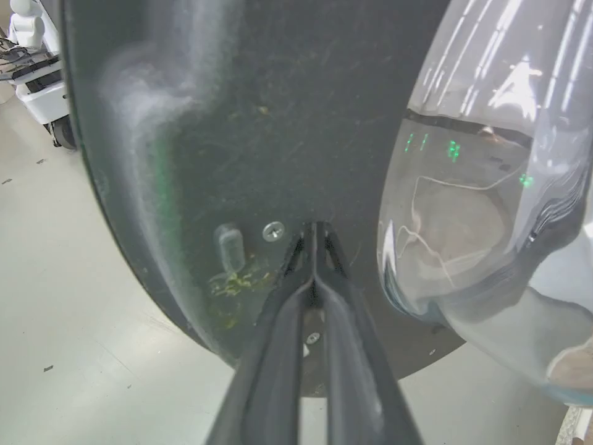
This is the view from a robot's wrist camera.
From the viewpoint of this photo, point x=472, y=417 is 45.9 centimetres away.
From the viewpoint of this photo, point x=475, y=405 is 46.8 centimetres away.
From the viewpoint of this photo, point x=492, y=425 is 44.4 centimetres away.
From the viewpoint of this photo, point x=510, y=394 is 46.5 centimetres away.
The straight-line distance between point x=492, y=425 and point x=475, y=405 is 3.4 centimetres.
